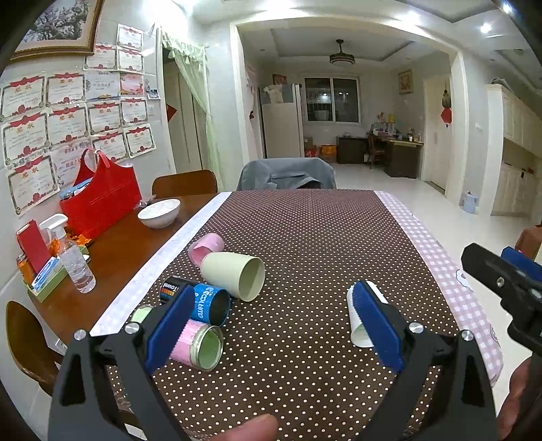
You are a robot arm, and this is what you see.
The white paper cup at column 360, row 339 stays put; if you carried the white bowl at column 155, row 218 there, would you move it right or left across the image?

right

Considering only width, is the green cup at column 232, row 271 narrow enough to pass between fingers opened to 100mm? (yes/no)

yes

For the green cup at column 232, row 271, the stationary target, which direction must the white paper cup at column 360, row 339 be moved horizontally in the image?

left

